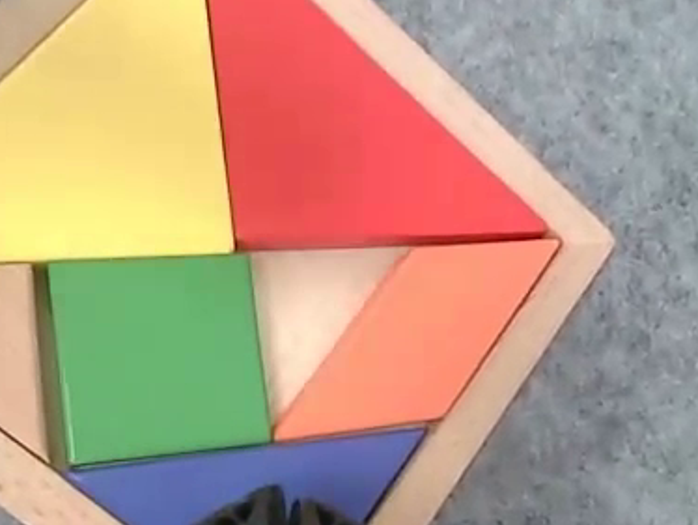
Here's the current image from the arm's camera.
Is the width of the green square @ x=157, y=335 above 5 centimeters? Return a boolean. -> false
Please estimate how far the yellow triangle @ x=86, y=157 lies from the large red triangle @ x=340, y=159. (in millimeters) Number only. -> 48
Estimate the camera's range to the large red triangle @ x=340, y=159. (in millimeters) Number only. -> 168
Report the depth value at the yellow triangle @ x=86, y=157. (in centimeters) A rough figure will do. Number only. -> 15
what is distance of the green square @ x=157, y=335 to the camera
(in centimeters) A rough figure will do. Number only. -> 15
